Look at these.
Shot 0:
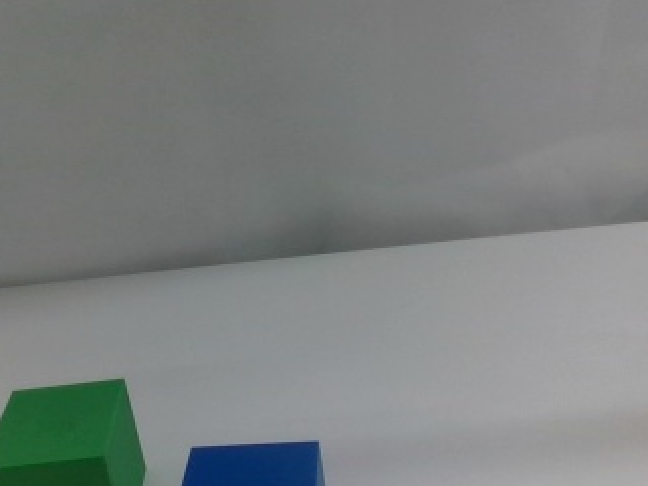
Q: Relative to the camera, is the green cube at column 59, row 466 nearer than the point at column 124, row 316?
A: yep
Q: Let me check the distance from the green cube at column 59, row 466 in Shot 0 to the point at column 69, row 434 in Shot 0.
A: 1.5cm
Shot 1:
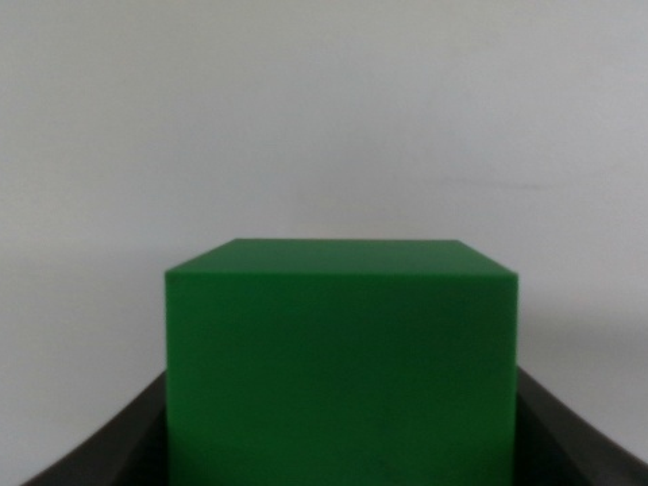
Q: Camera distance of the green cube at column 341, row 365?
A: 9.5cm
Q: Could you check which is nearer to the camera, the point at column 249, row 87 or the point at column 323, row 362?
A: the point at column 323, row 362
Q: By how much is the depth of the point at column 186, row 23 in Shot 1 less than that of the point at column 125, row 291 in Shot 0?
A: 38.7cm
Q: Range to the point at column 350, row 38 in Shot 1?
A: 18.4cm
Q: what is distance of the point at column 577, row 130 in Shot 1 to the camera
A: 18.1cm
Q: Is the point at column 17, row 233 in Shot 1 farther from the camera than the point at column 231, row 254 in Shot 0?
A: nope
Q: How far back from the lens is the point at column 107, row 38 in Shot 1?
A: 18.8cm
